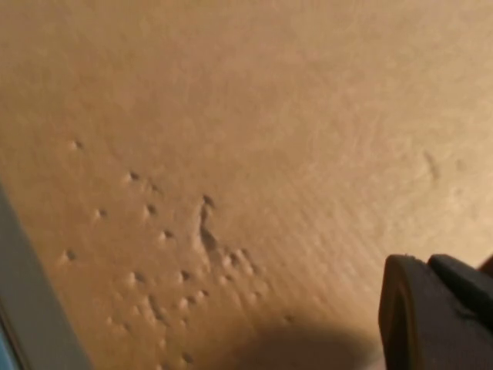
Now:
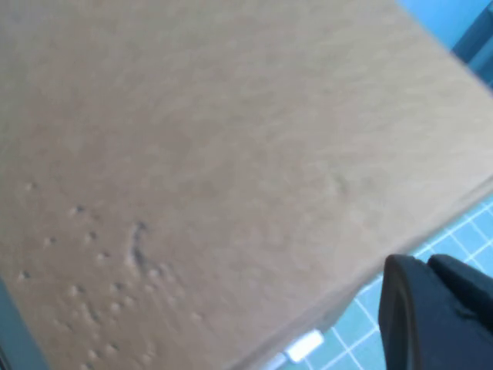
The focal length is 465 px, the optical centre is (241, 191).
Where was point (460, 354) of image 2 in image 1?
on the gripper
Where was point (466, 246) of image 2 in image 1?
out of view
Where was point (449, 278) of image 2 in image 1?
on the gripper
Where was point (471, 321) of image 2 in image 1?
on the gripper
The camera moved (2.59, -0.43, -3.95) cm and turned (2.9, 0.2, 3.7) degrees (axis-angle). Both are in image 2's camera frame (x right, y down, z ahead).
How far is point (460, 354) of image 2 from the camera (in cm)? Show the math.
Same point in image 1: it moves with the camera, so can't triangulate
Depth by eye ≈ 7.4 cm
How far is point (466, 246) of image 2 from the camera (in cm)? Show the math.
Same point in image 1: out of view, so can't triangulate
Depth by eye ≈ 59.2 cm
